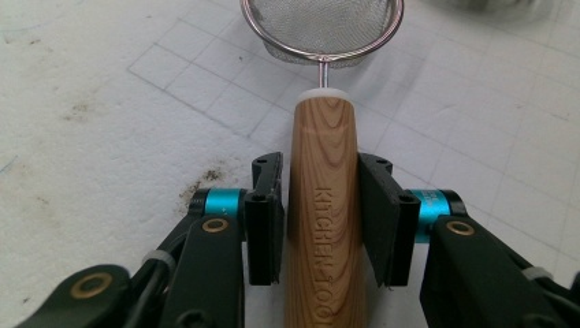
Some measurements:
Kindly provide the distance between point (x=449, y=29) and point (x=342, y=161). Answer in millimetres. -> approximately 110 millimetres
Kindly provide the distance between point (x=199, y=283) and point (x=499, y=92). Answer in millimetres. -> approximately 148 millimetres
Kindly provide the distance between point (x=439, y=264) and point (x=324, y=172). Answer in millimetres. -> approximately 40 millimetres
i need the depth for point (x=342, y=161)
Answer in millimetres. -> approximately 93 millimetres
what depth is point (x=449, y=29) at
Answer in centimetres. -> approximately 15.0 centimetres
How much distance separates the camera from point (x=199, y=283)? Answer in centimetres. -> approximately 5.0 centimetres
